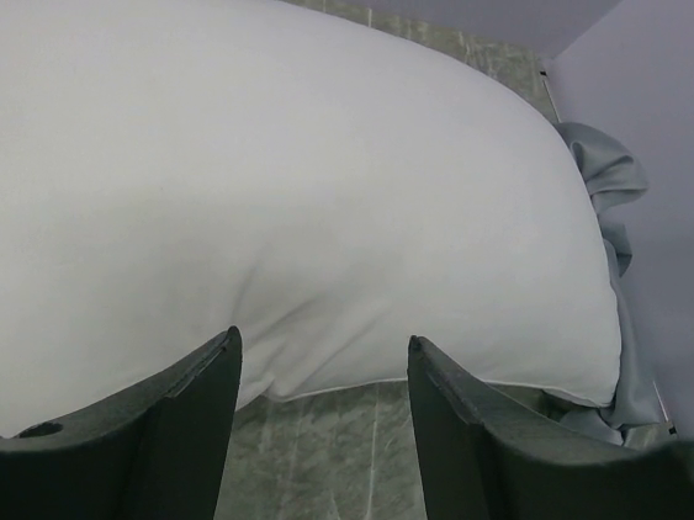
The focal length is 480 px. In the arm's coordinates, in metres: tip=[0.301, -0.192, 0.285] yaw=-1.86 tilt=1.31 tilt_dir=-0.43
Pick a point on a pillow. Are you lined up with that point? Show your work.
Pillow: at (187, 163)
Where the gripper would land if lowered straight down: (243, 385)
Gap right in the picture ≈ -0.040 m
Gap up in the picture ≈ 0.102 m
Picture right, in the arm's axes = (cos(yaw), sin(yaw)) = (cos(-1.86), sin(-1.86)) = (-0.285, -0.958)
Picture up, in the arm's axes = (-sin(yaw), cos(yaw)) = (0.958, -0.285)
Move = gap right · picture right + gap up · picture up = -0.040 · (-0.285, -0.958) + 0.102 · (0.958, -0.285) = (0.109, 0.009) m
New position = tip + move = (0.301, -0.192) + (0.109, 0.009) = (0.410, -0.183) m
Length of the move = √(0.109² + 0.009²) = 0.109 m
Lined up (within 0.02 m)? 0.109 ≥ 0.02, so no
